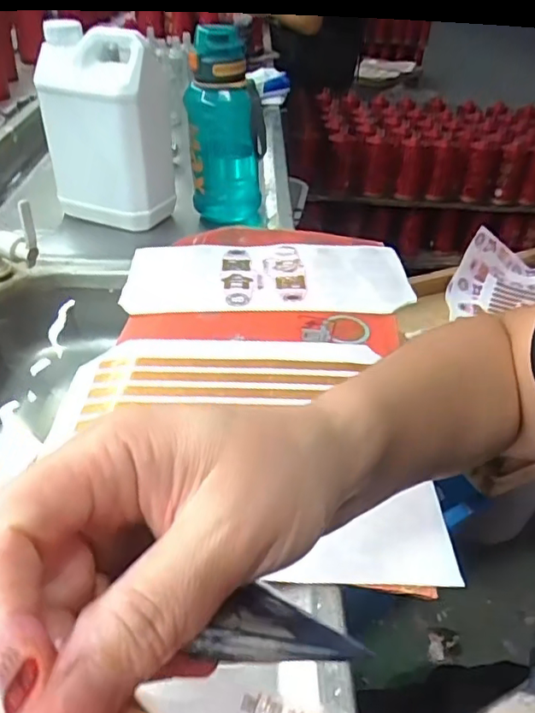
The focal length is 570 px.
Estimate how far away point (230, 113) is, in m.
0.693
